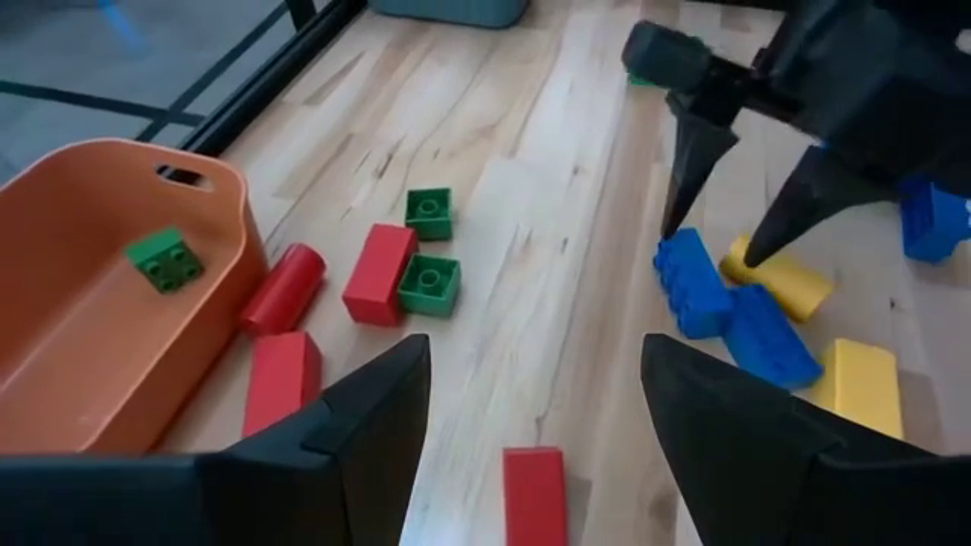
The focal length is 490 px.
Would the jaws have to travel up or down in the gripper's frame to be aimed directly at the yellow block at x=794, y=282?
Down.

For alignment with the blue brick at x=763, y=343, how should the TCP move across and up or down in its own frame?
Right by 14.6 centimetres; down by 7.5 centimetres.

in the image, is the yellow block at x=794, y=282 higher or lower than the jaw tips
Higher.

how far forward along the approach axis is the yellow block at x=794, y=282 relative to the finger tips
Roughly 18.4 centimetres.

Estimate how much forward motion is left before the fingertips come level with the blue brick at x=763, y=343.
Roughly 15.3 centimetres.

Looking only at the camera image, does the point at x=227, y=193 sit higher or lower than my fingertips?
Higher.

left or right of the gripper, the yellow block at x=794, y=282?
Right.

